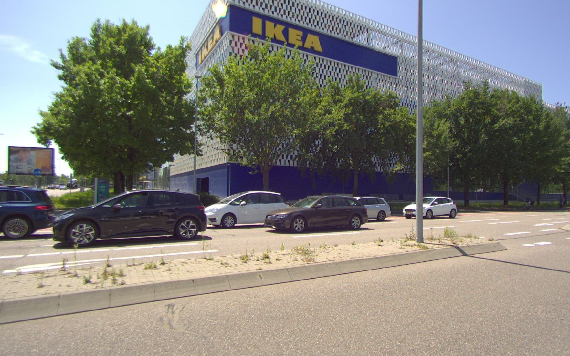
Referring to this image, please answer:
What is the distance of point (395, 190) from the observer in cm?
5617

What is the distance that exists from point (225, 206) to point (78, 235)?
6.15 metres

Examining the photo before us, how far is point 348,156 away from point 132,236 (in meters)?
26.1

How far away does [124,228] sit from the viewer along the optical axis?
9.11 meters

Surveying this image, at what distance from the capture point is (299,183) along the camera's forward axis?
46.2 metres

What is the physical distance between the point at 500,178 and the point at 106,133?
169ft

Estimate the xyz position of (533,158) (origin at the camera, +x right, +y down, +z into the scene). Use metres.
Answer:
(34.53, -2.62, 44.04)

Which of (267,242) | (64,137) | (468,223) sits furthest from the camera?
(64,137)

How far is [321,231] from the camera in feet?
38.0

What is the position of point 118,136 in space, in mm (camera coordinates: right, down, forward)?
(-12132, -2867, 23333)

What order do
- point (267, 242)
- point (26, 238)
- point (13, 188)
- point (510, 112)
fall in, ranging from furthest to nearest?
point (510, 112) → point (13, 188) → point (26, 238) → point (267, 242)

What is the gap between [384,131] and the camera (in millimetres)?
28759

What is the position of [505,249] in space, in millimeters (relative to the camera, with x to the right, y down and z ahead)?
(5446, 1690, 7769)

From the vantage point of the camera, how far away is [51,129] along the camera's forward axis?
2307cm

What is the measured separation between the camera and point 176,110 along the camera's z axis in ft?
83.0

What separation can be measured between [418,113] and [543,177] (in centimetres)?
6731

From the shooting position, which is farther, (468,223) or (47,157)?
(47,157)

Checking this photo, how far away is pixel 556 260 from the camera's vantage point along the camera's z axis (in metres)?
6.57

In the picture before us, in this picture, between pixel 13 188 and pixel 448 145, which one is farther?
pixel 448 145

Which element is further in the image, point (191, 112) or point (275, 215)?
point (191, 112)

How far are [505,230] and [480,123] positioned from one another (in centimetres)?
3451

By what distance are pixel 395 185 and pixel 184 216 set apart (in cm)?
5164

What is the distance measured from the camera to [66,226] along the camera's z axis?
8.42 m
